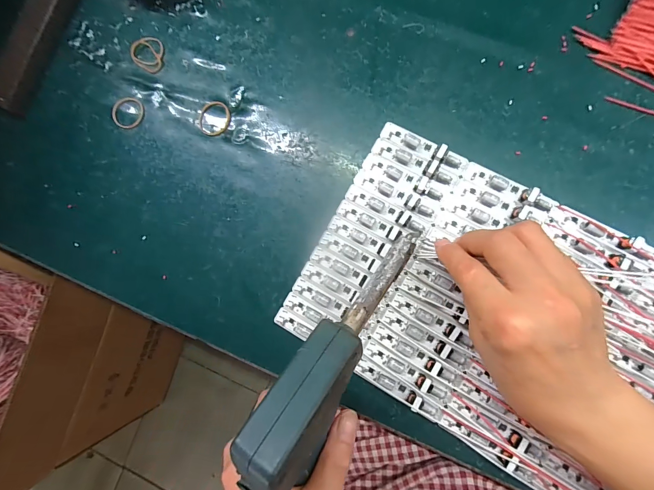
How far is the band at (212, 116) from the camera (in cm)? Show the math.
Opposite edges: (214, 101), (214, 136)
Actual span: about 3.2 cm
Span in pixels = 136 - 101 = 35 px
Focal length: about 330 px
Distance from the camera = focal length * actual span / span in pixels = 330 * 3.2 / 35 = 30.2 cm
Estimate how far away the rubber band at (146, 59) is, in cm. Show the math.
Opposite edges: (151, 36), (151, 73)
Actual span: about 3.5 cm
Span in pixels = 73 - 36 = 37 px
Distance from the camera = focal length * actual span / span in pixels = 330 * 3.5 / 37 = 31.2 cm
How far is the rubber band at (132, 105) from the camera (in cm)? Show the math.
Opposite edges: (111, 113), (145, 113)
Actual span: about 3.2 cm
Span in pixels = 145 - 111 = 34 px
Distance from the camera = focal length * actual span / span in pixels = 330 * 3.2 / 34 = 31.1 cm
